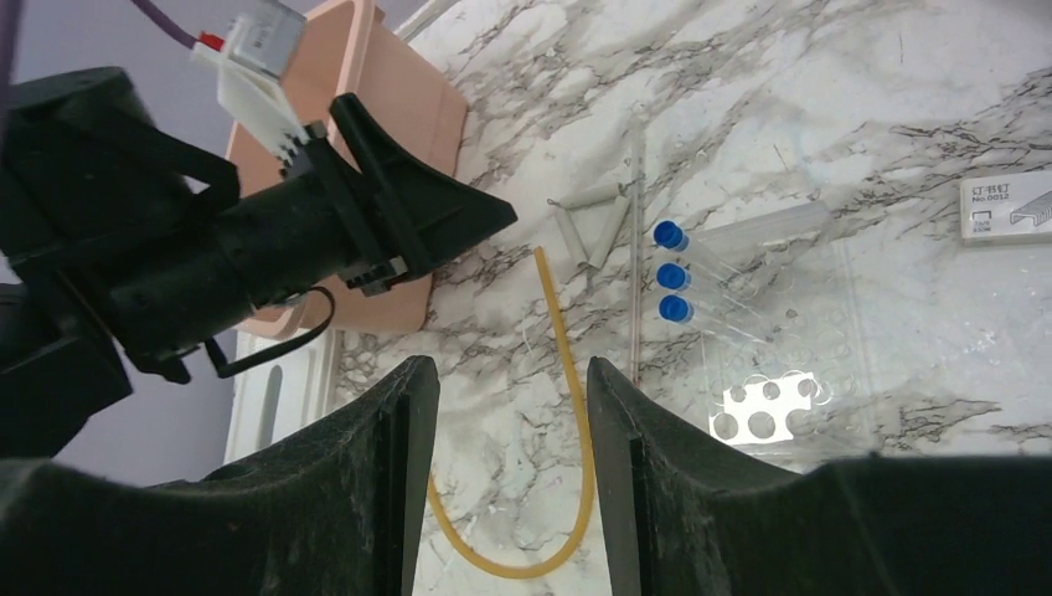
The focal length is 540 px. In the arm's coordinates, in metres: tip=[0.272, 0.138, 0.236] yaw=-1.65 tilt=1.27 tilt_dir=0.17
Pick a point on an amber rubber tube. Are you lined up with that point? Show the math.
Amber rubber tube: at (498, 570)
Spot straight below the gripper: (764, 422)
Gap right in the picture ≈ -0.212 m
Gap up in the picture ≈ -0.097 m
Picture right, in the arm's axes = (cos(yaw), sin(yaw)) = (cos(-1.65), sin(-1.65)) = (-0.079, -0.997)
Picture up, in the arm's axes = (-sin(yaw), cos(yaw)) = (0.997, -0.079)
Move = gap right * picture right + gap up * picture up = -0.212 * (-0.079, -0.997) + (-0.097) * (0.997, -0.079) = (-0.080, 0.219) m
New position = tip + move = (0.272, 0.138) + (-0.080, 0.219) = (0.192, 0.357) m
Length of the move = sqrt((-0.080)^2 + 0.219^2) = 0.233 m
Lined up (within 0.02 m)? 0.233 >= 0.02, so no
